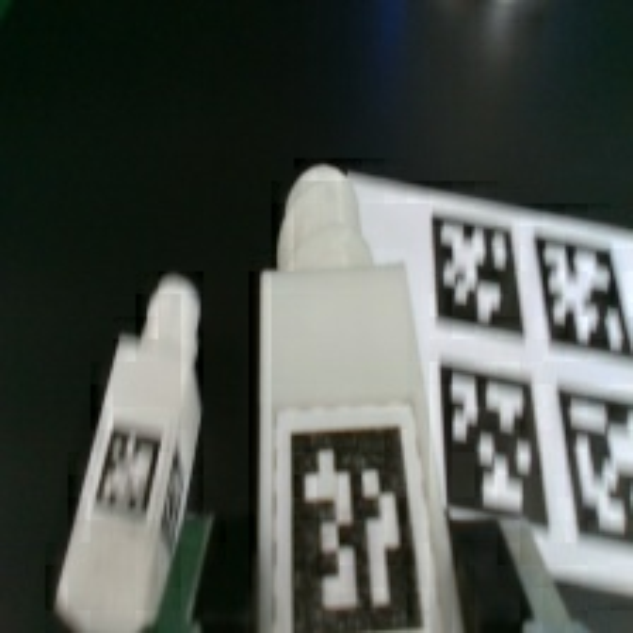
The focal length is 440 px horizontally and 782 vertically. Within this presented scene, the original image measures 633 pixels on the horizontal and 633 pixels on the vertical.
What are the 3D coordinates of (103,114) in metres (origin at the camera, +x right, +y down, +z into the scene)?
(-0.136, -0.069, 0.279)

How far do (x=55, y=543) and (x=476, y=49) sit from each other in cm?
31.6

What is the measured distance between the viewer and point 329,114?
29.6cm

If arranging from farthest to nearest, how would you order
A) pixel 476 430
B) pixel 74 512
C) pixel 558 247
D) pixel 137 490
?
pixel 558 247, pixel 476 430, pixel 74 512, pixel 137 490

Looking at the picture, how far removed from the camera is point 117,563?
0.16 metres

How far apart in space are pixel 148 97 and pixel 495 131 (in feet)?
0.76

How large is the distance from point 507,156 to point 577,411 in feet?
0.35

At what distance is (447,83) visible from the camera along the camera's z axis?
318 millimetres

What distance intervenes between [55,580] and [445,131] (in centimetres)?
25.9

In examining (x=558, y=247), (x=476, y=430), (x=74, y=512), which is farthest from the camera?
(x=558, y=247)

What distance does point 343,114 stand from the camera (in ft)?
0.98

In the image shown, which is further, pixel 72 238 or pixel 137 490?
pixel 72 238

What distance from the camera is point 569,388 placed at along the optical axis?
235 mm

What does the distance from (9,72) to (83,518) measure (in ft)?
0.69

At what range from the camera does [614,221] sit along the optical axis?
11.10 inches

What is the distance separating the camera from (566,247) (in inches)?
10.66

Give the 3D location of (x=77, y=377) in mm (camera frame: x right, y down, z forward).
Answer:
(-117, 18, 216)

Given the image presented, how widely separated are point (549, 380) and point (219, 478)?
172mm

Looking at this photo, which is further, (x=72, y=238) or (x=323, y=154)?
(x=323, y=154)

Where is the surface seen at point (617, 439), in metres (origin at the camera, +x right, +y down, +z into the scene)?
(0.150, 0.037, 0.227)

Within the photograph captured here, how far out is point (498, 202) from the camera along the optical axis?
0.28 meters

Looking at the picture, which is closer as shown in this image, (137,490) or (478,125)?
(137,490)

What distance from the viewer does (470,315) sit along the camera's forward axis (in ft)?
0.81
